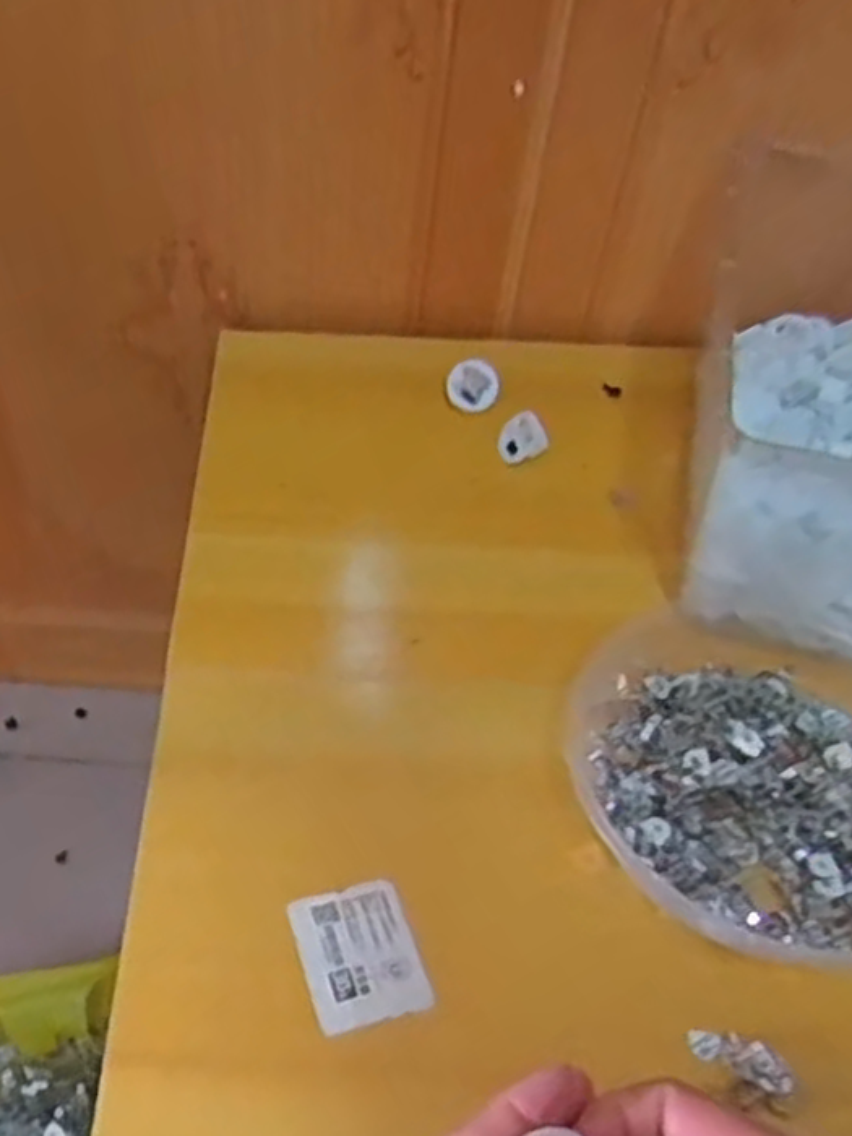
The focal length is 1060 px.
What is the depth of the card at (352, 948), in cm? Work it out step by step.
Edges: (344, 889), (382, 1023)
Actual size ~ 6.1 cm
Apparent size = sqrt((382 - 344)**2 + (1023 - 889)**2) = 139 px
Distance from the camera = focal length * actual size / apparent size = 1060 * 6.1 / 139 = 46.5 cm
